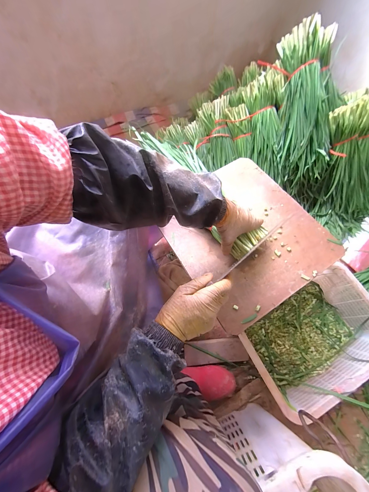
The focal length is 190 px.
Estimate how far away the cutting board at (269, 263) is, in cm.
50.5
